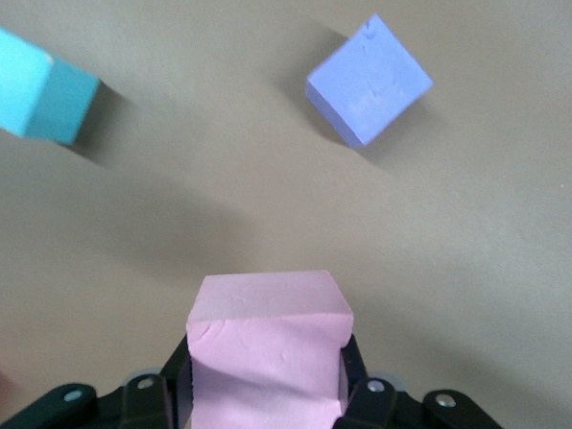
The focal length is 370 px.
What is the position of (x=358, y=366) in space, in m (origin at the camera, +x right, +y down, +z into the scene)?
(0.025, 0.053, 0.128)

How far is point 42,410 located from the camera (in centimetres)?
9.9

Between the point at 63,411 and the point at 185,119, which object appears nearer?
the point at 63,411

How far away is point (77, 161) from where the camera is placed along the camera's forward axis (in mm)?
315

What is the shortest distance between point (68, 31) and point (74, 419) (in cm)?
31.1

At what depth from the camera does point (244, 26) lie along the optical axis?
0.30 m

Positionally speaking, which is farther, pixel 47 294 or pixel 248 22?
pixel 47 294

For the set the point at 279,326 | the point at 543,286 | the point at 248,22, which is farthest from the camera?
the point at 543,286

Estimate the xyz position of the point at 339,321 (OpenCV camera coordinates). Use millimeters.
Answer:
(20, 41, 140)

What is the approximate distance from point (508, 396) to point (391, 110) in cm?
29.0

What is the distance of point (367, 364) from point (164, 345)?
0.18m

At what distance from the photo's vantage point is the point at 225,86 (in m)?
0.31

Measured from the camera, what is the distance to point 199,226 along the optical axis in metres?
0.32

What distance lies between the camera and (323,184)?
1.037ft

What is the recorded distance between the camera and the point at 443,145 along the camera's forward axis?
0.31 m

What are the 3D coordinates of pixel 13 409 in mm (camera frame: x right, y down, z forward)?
(-251, 180, 343)

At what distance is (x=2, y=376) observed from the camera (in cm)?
33.9

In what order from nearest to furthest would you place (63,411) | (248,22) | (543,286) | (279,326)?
(63,411), (279,326), (248,22), (543,286)

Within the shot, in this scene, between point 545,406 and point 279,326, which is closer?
point 279,326

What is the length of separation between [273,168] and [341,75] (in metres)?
0.10

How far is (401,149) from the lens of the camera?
0.31 m

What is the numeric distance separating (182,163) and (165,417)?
0.25 m

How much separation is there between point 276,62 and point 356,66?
83 millimetres
